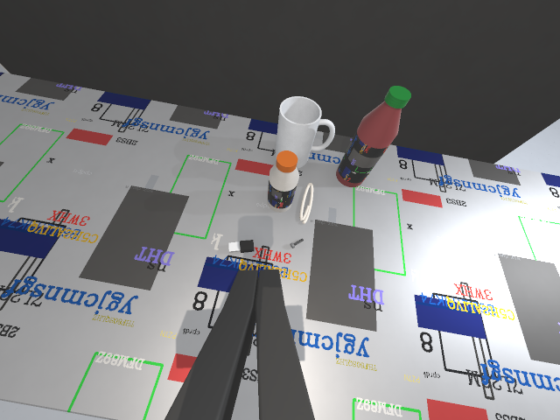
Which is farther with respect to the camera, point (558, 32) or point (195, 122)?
point (558, 32)

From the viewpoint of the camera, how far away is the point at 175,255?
35.7 cm

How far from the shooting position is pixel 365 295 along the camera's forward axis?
0.355m

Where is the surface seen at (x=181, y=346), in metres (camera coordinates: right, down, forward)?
(-0.133, 0.185, 0.302)

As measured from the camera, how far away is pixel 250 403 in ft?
0.921

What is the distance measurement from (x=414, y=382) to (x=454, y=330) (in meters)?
0.105

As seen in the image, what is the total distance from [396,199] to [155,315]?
1.518ft

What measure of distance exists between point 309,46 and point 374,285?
2.157ft

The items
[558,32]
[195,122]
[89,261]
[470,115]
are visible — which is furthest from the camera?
[470,115]

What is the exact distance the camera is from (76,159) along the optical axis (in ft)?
1.387

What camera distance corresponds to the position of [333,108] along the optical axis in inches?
31.51

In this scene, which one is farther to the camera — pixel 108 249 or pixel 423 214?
pixel 423 214

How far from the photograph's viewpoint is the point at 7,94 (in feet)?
1.582

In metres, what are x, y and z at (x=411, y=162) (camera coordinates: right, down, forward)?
(0.294, -0.106, 0.497)

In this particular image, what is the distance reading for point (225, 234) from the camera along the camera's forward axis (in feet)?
1.248

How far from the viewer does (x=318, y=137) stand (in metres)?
0.506

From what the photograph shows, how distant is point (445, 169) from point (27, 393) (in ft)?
2.540
